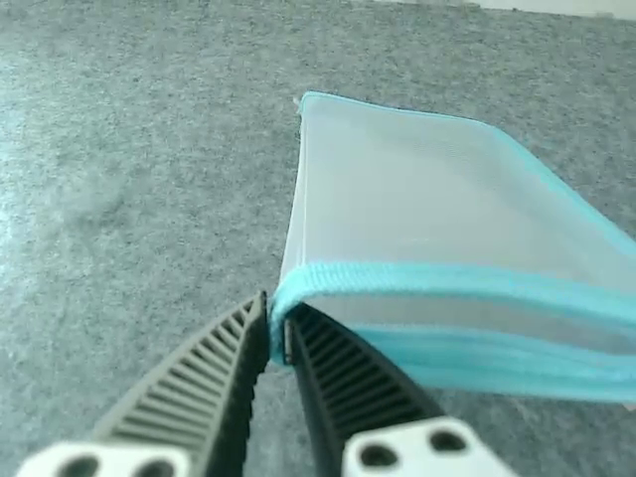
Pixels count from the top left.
Query: How far off is point [163, 73] from whoever took this picture?
(A) 0.32 meters
(B) 1.48 meters
(C) 0.69 meters
(D) 3.19 meters
Result: (A)
Query: Is point [189, 300] more remote from the camera than point [379, 368]?
(A) Yes
(B) No
Result: (A)
Query: How much distance separates the camera from point [56, 285]?
(A) 0.23 meters
(B) 0.13 meters
Result: (A)
